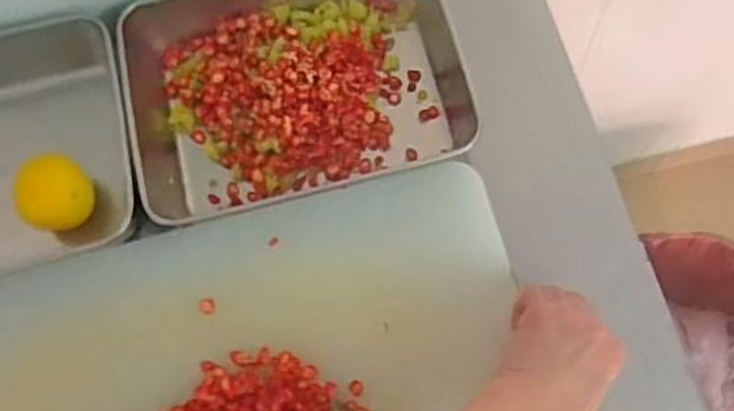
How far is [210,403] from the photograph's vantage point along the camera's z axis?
514mm

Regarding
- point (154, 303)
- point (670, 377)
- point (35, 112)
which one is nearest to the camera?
point (670, 377)

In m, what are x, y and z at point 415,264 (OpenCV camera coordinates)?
(0.037, 0.044, 0.547)

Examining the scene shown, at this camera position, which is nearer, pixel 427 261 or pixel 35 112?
pixel 427 261

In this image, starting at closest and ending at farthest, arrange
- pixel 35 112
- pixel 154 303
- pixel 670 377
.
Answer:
pixel 670 377 → pixel 154 303 → pixel 35 112

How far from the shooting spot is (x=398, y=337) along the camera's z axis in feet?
1.76

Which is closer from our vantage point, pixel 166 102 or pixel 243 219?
pixel 243 219

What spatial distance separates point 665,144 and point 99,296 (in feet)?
3.33

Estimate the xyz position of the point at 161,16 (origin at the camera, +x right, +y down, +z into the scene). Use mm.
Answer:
(-170, -157, 621)

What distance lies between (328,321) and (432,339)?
78 mm

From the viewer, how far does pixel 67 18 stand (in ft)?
1.97

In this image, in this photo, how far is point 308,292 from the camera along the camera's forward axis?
553 mm

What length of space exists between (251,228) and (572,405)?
0.27 metres

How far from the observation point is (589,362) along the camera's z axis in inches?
17.61

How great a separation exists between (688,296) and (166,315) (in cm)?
73.7

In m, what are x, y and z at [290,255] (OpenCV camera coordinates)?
(-0.057, 0.037, 0.558)

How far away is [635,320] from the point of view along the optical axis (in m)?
0.54

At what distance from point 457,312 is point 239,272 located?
16.7 cm

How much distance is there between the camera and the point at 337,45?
0.61 meters

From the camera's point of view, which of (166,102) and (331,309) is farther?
(166,102)

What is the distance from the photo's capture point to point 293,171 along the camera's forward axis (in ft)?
1.94

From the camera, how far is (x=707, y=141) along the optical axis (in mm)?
1276

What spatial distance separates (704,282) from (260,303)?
68.9 cm
